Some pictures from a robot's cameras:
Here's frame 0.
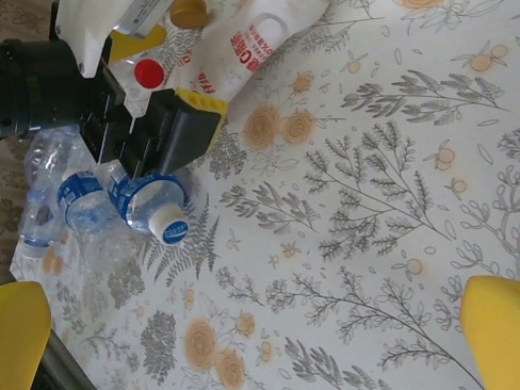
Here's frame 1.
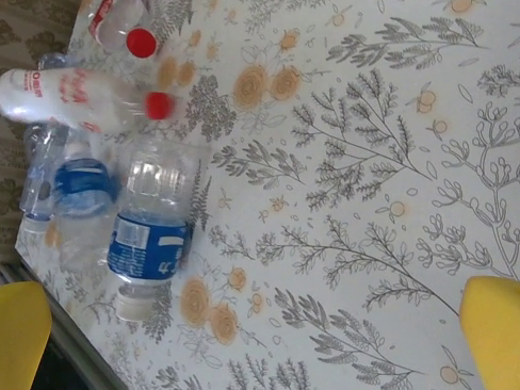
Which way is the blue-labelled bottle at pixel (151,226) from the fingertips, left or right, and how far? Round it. 3 in left
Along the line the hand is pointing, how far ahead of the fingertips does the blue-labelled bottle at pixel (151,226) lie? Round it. 9 in
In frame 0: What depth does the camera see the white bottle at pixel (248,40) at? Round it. 14 in
